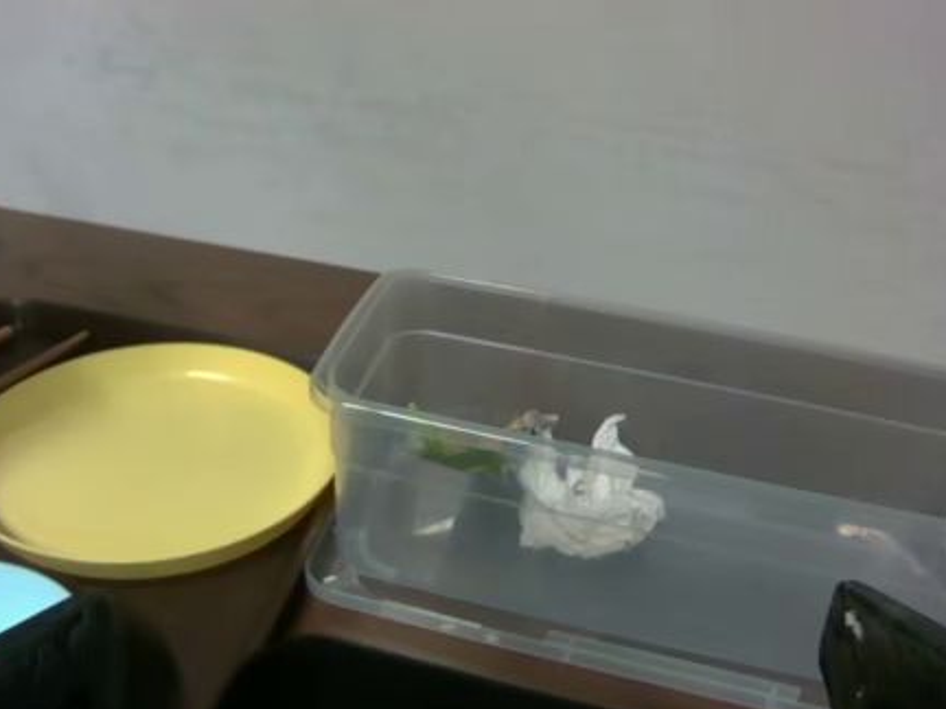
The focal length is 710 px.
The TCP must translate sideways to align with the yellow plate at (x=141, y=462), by seventeen centimetres to the left.
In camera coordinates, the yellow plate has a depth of thirty-seven centimetres.
